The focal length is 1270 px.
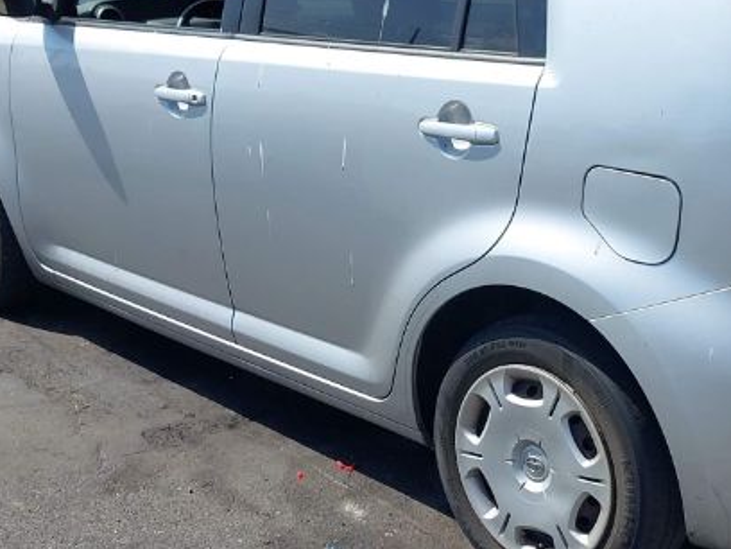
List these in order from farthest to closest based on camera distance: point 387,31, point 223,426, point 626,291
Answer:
point 223,426 → point 387,31 → point 626,291

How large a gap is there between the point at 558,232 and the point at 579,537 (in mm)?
761

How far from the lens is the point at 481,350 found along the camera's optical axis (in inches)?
125

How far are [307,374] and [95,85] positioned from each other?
130cm

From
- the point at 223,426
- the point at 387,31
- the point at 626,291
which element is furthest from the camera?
the point at 223,426

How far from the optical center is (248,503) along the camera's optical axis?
379 cm

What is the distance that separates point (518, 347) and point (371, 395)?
2.20ft

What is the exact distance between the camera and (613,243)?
2816mm

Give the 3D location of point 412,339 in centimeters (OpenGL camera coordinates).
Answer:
(13, -18, -339)

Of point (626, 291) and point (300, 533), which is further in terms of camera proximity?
point (300, 533)

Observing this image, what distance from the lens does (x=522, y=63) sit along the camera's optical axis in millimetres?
3039

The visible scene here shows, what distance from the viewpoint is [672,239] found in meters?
2.70

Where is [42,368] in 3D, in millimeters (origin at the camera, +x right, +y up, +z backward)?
(-1201, -354, -4852)

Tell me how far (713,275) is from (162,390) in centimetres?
252

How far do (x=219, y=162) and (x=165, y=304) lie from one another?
657mm

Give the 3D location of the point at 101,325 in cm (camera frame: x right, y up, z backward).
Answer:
(-108, -21, -534)

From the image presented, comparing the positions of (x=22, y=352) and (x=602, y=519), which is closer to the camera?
(x=602, y=519)

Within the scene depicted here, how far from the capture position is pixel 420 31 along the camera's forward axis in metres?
3.34

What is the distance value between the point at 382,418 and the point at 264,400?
100cm

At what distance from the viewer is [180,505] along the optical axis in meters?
3.78

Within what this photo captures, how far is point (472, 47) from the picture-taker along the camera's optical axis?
10.5 ft

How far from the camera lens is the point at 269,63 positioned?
371 cm

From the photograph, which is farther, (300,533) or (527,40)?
(300,533)
